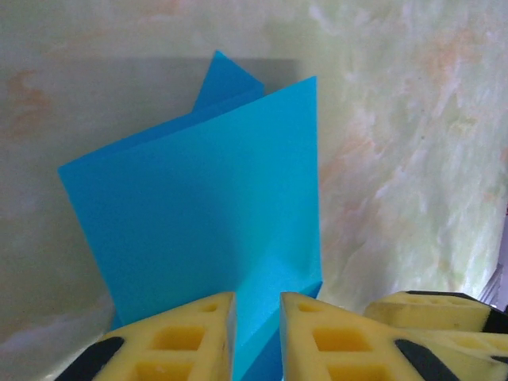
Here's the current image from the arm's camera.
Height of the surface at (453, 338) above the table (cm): 6
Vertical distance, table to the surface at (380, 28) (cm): 0
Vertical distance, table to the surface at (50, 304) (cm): 0
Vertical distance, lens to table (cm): 9
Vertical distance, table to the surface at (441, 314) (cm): 5
